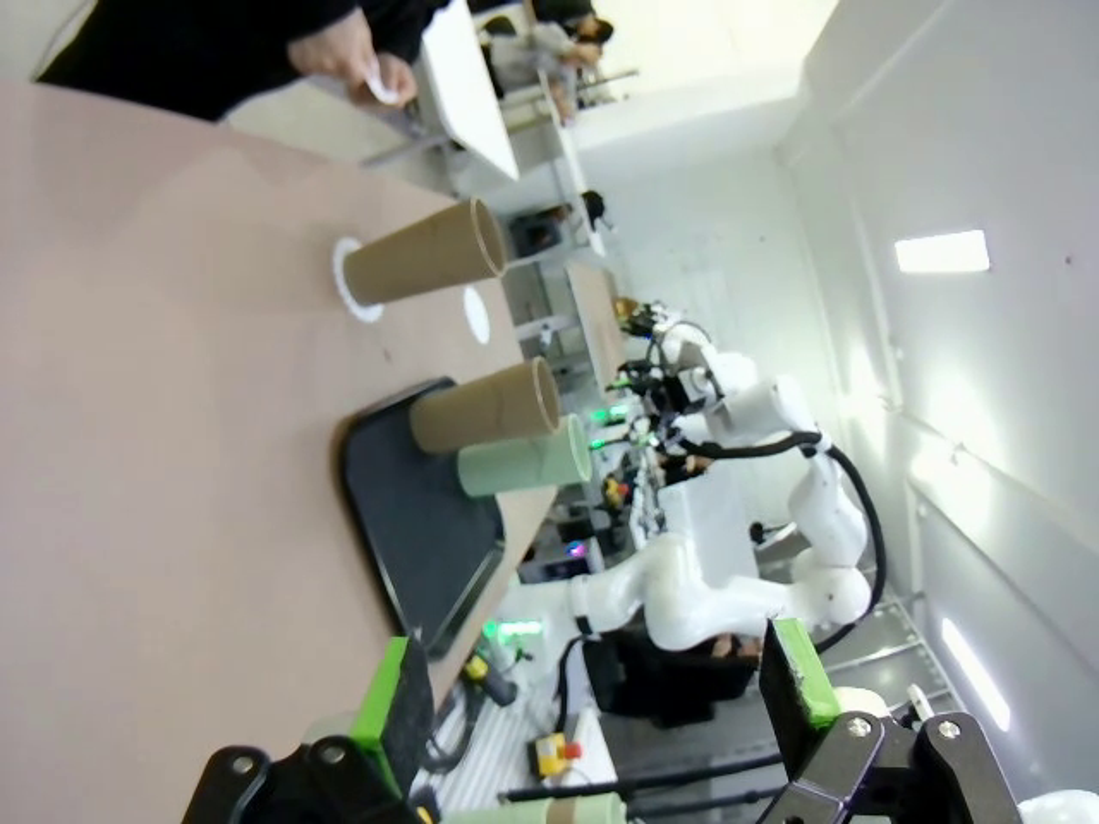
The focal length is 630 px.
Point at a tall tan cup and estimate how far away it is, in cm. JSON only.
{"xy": [455, 248], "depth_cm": 59.0}
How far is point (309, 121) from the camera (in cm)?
223.6
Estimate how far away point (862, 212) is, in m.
3.498
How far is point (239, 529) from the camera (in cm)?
40.6
